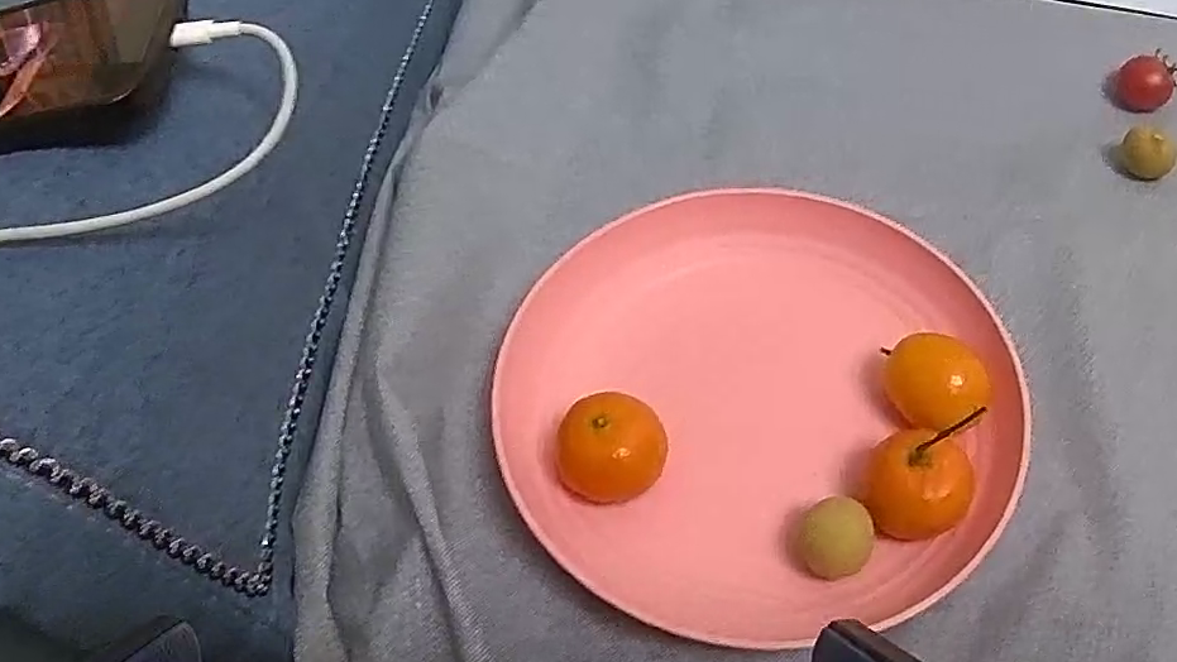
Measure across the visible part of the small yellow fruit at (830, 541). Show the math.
Physical span ≈ 2.8 cm
Endpoints: (800, 562), (870, 515)
Span in pixels = √((870 - 800)² + (562 - 515)²) = 84 px
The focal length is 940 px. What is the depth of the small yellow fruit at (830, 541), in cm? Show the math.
Distance from the camera = focal length × physical span / span in pixels = 940 × 2.8 / 84 = 31.3 cm
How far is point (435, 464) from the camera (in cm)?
33.7
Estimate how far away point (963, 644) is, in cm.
28.7
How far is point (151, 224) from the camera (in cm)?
27.0
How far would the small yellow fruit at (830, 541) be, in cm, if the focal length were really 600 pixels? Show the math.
Distance from the camera = focal length × physical span / span in pixels = 600 × 2.8 / 84 = 20.0 cm
